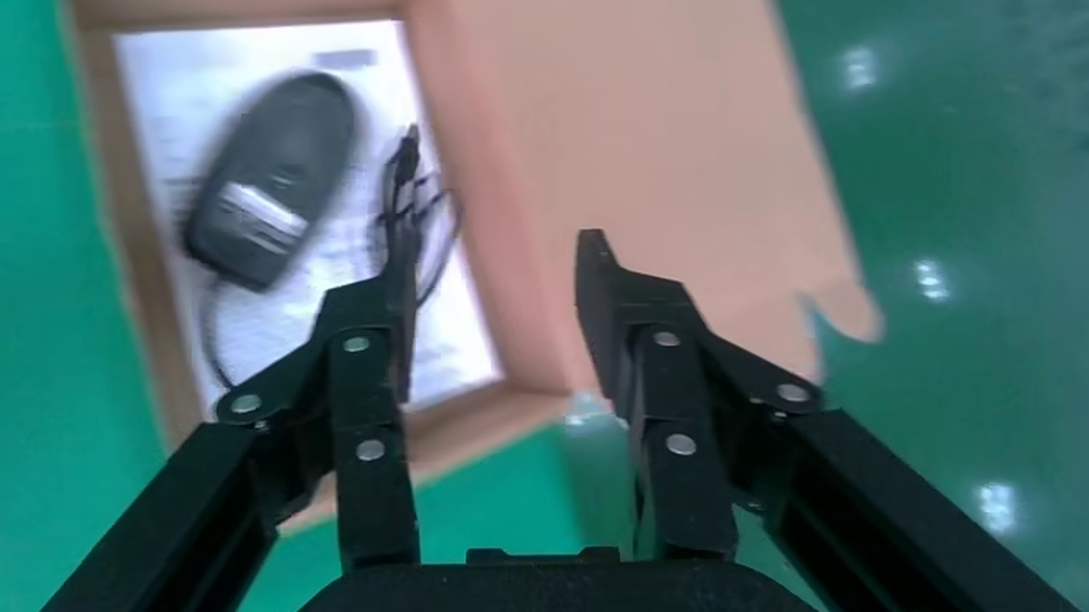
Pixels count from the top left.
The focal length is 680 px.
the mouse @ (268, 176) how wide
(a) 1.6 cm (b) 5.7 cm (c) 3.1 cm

b

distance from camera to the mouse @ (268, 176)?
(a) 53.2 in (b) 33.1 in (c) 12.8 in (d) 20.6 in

c

